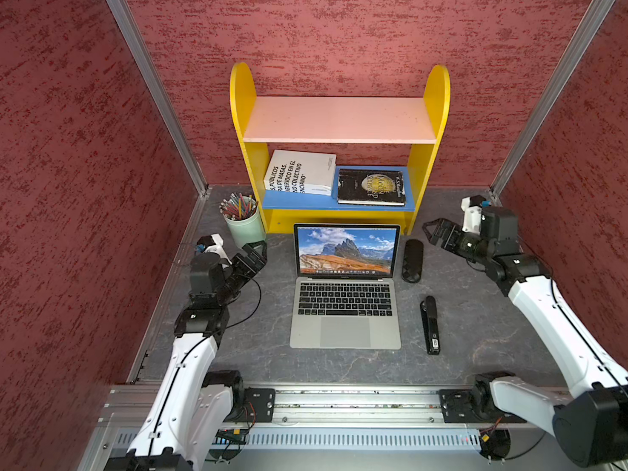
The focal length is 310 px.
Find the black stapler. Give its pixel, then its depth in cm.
(433, 343), 82.1 cm
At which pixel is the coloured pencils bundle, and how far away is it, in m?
(238, 206), 0.968 m
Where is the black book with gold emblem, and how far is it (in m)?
(371, 188), 1.009 m
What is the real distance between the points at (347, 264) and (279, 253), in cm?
25.4
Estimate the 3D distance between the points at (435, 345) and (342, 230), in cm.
39.3
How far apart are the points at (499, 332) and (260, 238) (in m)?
0.786
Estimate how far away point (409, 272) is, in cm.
96.2
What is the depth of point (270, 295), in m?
0.943
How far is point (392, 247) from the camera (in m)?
0.901
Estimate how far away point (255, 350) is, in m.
0.840
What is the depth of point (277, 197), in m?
1.017
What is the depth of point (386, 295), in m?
0.939
